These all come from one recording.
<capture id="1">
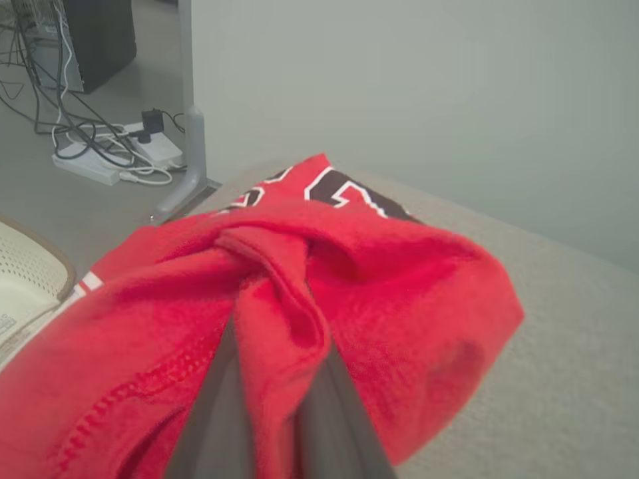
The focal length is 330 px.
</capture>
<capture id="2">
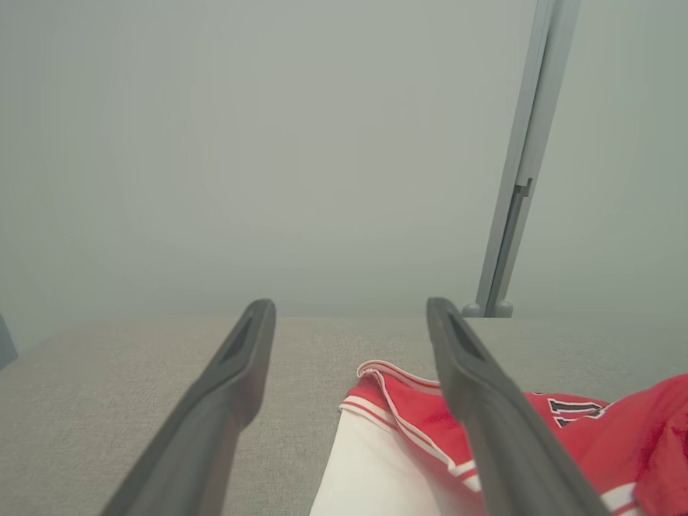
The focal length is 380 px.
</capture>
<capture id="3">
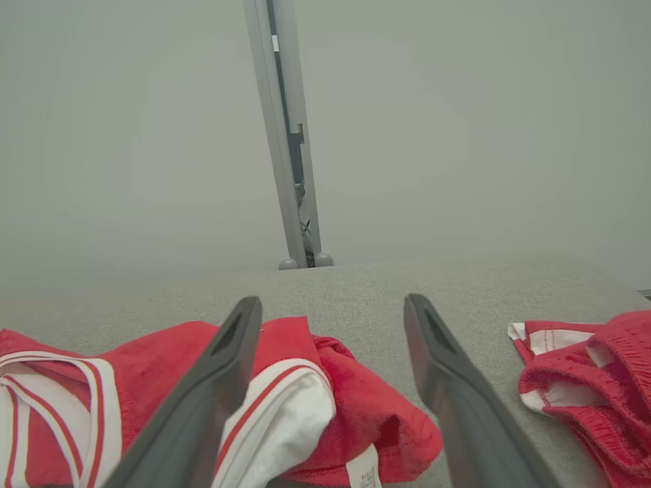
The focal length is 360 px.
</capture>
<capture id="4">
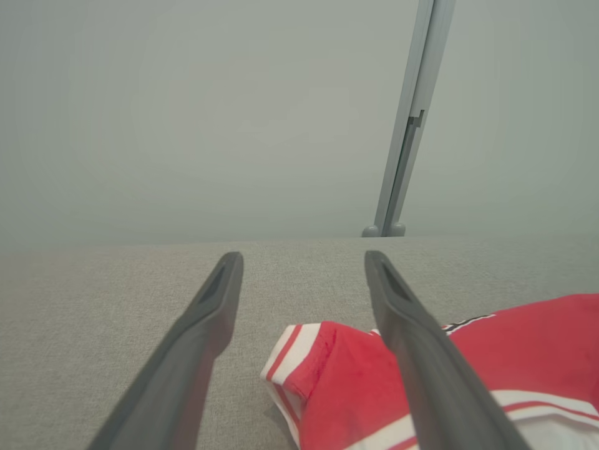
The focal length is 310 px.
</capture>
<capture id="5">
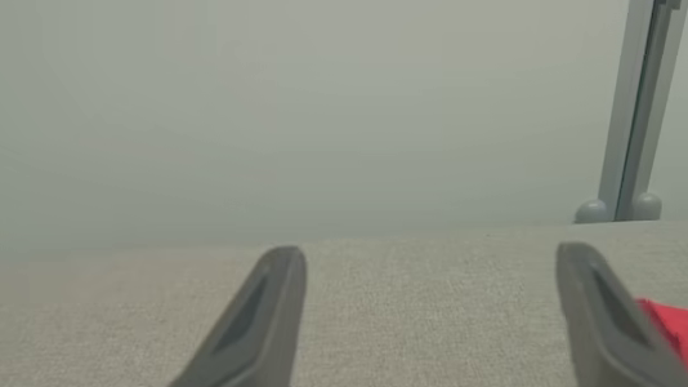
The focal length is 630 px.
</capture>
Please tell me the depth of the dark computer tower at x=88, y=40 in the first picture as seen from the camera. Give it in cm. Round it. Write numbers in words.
one hundred sixteen centimetres
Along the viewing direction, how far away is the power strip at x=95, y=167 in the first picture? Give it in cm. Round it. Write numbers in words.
eighty-six centimetres
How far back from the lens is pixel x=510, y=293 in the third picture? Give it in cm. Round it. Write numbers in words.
thirty-six centimetres
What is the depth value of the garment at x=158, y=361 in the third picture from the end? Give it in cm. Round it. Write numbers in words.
twenty-one centimetres
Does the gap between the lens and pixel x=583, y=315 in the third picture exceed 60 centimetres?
no
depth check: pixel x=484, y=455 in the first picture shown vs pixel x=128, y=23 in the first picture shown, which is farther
pixel x=128, y=23 in the first picture shown
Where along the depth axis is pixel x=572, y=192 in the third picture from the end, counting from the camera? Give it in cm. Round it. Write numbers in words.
seventy-one centimetres
